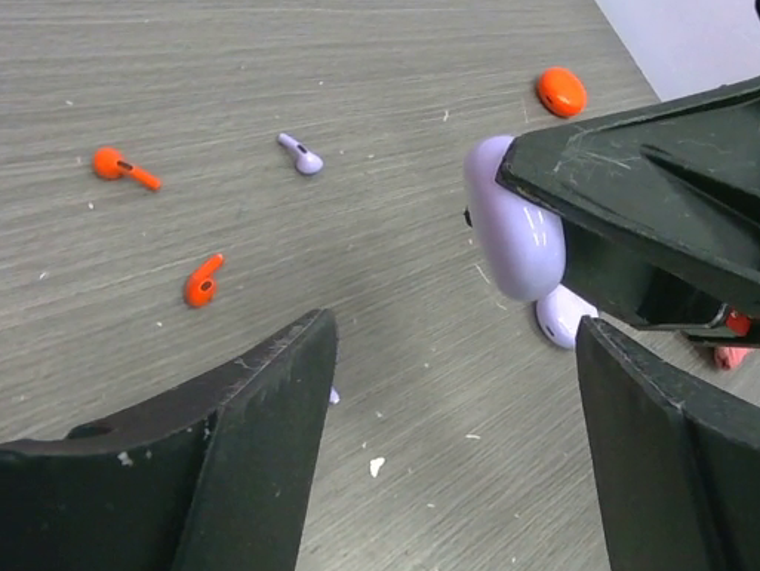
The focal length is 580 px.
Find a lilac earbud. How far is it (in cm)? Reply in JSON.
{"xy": [300, 154], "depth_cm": 35.7}
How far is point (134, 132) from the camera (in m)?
0.32
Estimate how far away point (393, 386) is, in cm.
33.3
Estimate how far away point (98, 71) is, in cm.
32.3
